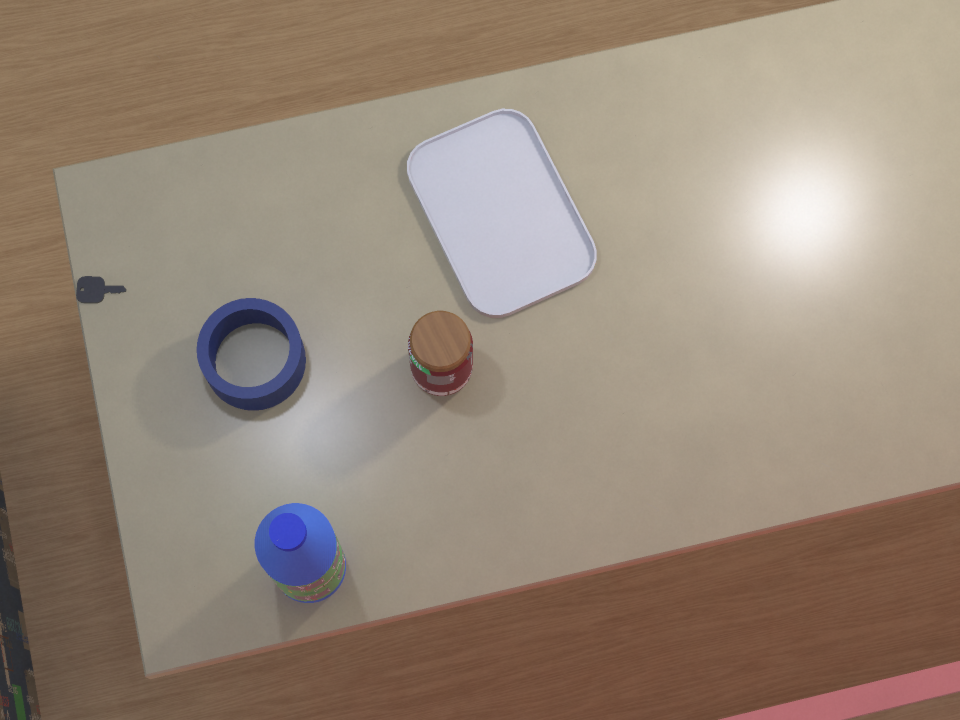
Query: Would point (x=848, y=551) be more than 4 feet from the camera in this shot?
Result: Yep.
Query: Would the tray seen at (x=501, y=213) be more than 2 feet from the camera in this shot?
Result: Yep.
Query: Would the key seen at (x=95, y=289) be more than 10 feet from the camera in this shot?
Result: Nope.
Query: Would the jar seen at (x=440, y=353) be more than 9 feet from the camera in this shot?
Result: Nope.
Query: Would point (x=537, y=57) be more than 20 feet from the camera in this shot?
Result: Nope.
